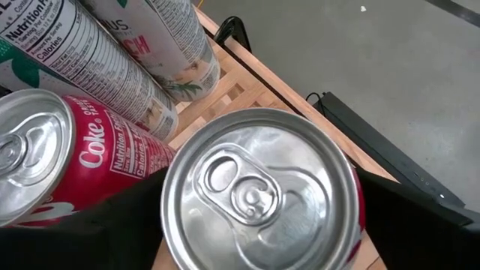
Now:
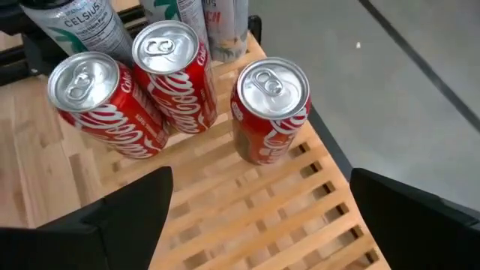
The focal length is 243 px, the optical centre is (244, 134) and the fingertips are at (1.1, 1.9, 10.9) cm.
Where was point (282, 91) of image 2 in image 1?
[282, 201]
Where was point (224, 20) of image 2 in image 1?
[156, 46]
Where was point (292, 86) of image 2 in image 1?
[304, 178]
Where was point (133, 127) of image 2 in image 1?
out of view
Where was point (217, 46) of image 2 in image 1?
[171, 85]
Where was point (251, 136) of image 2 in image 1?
out of view
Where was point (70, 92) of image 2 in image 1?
out of view
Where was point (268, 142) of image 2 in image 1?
out of view
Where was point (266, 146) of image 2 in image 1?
out of view
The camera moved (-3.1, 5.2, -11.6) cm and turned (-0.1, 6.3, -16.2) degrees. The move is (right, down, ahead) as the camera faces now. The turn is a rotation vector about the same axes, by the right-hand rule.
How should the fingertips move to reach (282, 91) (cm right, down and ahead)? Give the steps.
In image 1: (282, 201)
Lens distortion: small
Corrected for the turn = (282, 201) rotated by (0.1, -6.3, 16.2) degrees = (235, 204)
Shift in y = 204 - 91 = 113 px
Pixels from centre = 204 - 134 = 70 px
Depth = (focal length · move down - pixels from centre · move ahead) / shift = (243 · 5.2 - 70 · (-11.6)) / 113 = (1263.6 - (-812)) / 113 = 2075.6 / 113 = 18.4 cm
Right of the camera = (x - centre x) · depth / focal length = (282 - 244) · 18.4 / 243 = 2.9 cm
Down from the camera = (y - centre y) · depth / focal length = (91 - 134) · 18.4 / 243 = -3.3 cm
From the fingertips = (right, down, depth) - fingertips = (2.9, -3.3, 18.4) - (1.1, 1.9, 10.9) = (1.8, -5.2, 7.5) cm
Would the fingertips close on that exact spot? no
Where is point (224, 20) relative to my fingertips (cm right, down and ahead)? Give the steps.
In image 1: (156, 46)
Lens distortion: small
Corrected for the turn = (156, 46) rotated by (0.1, -6.3, 16.2) degrees = (155, 16)
Shift in x = 155 - 224 = -69 px
Pixels from centre = 155 - 244 = -89 px
Depth = (focal length · move right - pixels from centre · move ahead) / shift = (243 · (-3.1) - (-89) · (-11.6)) / (-69) = (-753.3 - 1032.4) / (-69) = -1785.7 / (-69) = 25.9 cm
Right of the camera = (x - centre x) · depth / focal length = (224 - 244) · 25.9 / 243 = -2.1 cm
Down from the camera = (y - centre y) · depth / focal length = (20 - 134) · 25.9 / 243 = -12.2 cm
From the fingertips = (right, down, depth) - fingertips = (-2.1, -12.2, 25.9) - (1.1, 1.9, 10.9) = (-3.2, -14.1, 15.0) cm
Would the fingertips close on that exact spot? no
